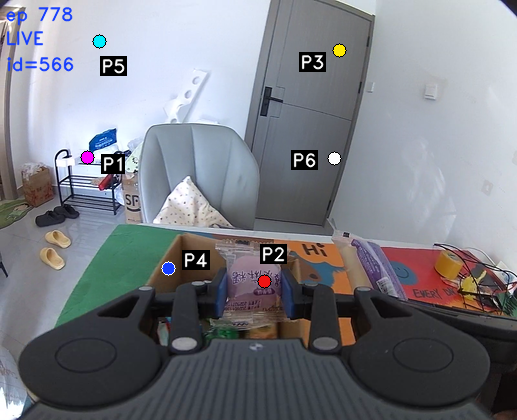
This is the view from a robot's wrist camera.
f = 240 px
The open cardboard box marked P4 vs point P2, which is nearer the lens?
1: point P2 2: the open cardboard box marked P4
1: point P2

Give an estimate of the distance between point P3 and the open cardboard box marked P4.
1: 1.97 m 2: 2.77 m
1: 1.97 m

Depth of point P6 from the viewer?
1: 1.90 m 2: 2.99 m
1: 1.90 m

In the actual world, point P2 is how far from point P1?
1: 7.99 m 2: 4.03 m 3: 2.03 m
3: 2.03 m

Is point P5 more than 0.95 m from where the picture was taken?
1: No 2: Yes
2: Yes

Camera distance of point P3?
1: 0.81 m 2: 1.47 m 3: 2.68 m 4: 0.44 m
2: 1.47 m

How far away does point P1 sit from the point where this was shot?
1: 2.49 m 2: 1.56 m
2: 1.56 m

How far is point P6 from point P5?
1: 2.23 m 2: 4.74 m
1: 2.23 m

